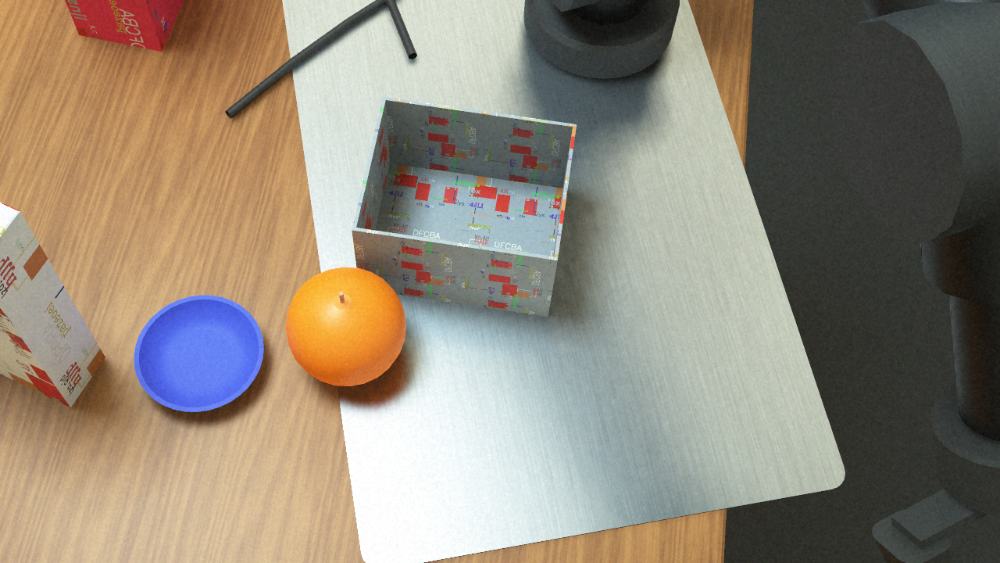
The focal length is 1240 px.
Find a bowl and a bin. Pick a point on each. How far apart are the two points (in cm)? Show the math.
Bowl: at (198, 353), depth: about 76.9 cm
Bin: at (464, 202), depth: about 82.8 cm
Offset across the image: about 19.0 cm
Depth offset = 82.8 - 76.9 = 5.9 cm
Distance = sqrt(offset across the image^2 + depth offset^2) = sqrt(19.0^2 + 5.9^2) = 19.9 cm
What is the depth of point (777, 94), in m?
1.68
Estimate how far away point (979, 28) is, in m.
0.42
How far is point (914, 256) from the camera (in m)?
1.57
